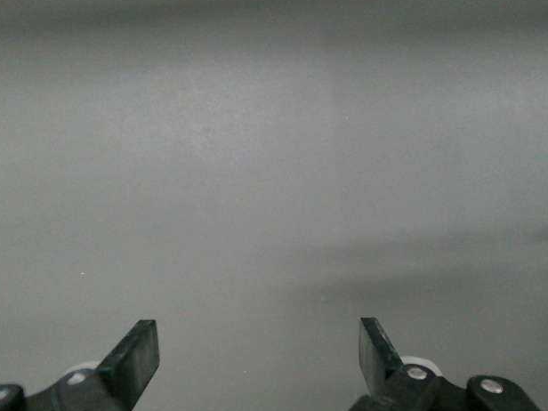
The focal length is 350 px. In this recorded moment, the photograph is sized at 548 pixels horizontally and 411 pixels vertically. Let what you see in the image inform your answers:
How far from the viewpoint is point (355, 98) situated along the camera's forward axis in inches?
20.93

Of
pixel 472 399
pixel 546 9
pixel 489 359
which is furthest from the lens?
pixel 489 359

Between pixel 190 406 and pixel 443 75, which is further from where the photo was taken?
pixel 190 406

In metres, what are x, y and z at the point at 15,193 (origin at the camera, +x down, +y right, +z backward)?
(-0.020, -0.425, -0.571)

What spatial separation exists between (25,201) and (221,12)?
1.442ft

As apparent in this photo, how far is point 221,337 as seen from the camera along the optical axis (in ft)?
1.915

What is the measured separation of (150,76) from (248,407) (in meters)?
0.578

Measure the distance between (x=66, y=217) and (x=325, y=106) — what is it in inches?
18.04

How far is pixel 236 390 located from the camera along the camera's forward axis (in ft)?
1.946

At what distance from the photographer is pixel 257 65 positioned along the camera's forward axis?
0.533 meters

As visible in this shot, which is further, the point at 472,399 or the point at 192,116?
the point at 192,116

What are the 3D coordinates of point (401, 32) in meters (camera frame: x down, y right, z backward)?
(-0.262, 0.193, -0.518)

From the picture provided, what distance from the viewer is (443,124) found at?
1.738ft

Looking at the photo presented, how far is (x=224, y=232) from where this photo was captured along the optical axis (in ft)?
1.849

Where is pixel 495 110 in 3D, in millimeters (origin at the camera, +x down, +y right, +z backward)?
(-147, 344, -524)

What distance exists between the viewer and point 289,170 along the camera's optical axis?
1.798ft

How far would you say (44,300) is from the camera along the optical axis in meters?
0.590

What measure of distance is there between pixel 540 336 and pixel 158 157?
2.282 ft

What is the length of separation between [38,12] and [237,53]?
0.312 m

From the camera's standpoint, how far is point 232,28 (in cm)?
52.9

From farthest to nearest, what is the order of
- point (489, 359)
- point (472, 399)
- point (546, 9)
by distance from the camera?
point (489, 359) → point (546, 9) → point (472, 399)

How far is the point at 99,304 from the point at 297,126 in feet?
1.464

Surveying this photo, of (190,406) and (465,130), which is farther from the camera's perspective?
(190,406)
